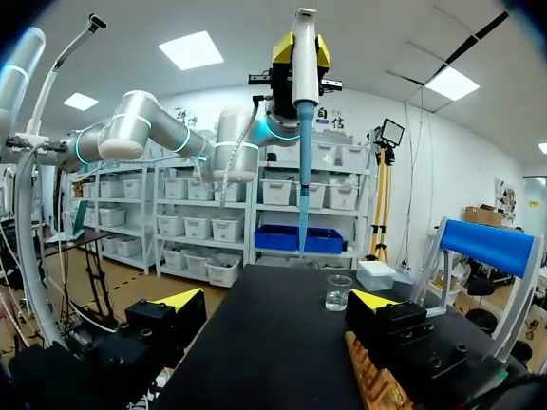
For my lab report, what is the width of the white box located at (276, 190)? Give it in m.
Answer: 0.25m
